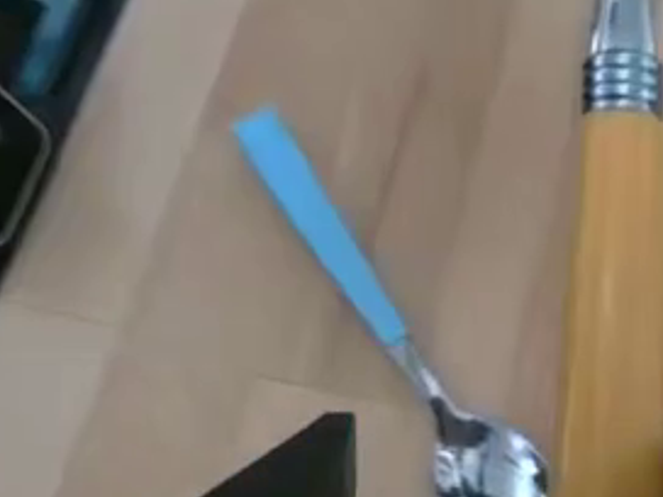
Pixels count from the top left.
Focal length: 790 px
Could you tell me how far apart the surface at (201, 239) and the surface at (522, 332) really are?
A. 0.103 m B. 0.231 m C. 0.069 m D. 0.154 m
A
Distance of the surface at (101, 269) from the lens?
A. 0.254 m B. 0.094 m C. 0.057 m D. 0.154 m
A
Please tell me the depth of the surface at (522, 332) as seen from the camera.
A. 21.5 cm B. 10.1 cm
A
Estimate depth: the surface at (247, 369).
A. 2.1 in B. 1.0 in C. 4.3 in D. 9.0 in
D
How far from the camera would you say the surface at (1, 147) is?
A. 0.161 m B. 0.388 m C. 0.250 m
C
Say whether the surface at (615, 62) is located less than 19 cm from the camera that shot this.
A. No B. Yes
B
